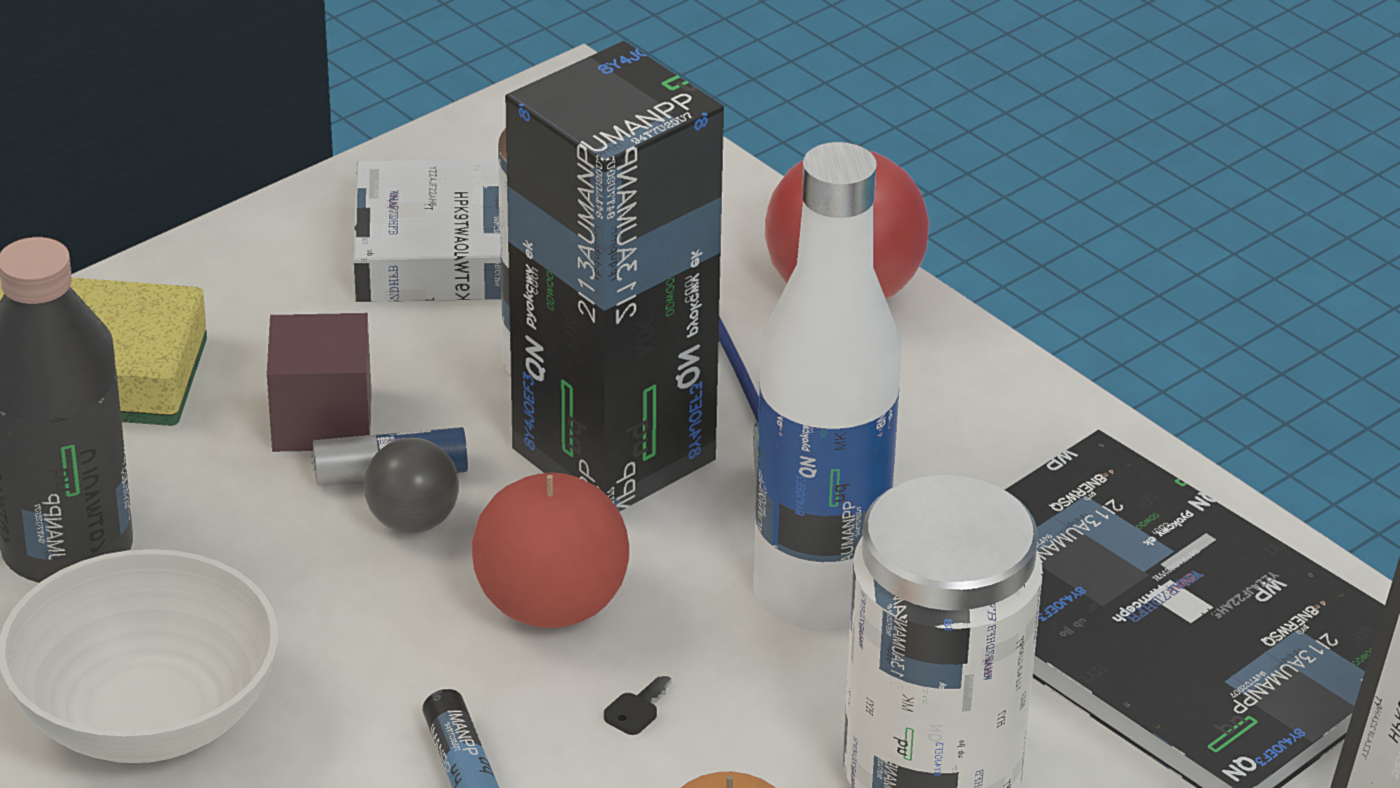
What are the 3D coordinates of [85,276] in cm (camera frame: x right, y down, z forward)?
(-30.5, -5.8, 186.0)

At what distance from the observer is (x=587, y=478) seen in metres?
1.715

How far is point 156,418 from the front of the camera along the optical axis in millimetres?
1765

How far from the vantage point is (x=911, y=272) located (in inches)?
71.90

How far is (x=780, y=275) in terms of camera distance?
184.1cm

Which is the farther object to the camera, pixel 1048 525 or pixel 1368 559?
pixel 1368 559

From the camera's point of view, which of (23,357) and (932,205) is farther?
(932,205)

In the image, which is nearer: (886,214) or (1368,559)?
(886,214)

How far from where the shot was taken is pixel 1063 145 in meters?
3.149

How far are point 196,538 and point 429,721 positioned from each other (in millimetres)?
174

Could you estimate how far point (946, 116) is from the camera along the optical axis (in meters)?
3.181

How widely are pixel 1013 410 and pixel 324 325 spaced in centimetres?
32.9

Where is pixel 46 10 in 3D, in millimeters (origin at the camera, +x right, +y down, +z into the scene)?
(-368, -216, 2114)

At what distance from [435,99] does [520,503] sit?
1593 mm

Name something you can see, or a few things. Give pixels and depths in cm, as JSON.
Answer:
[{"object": "key", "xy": [636, 707], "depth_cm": 161.6}, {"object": "bowl", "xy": [139, 653], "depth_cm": 163.6}]

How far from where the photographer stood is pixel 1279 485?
2.803 meters

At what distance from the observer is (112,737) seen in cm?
154.3

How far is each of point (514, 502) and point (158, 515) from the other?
18.7cm
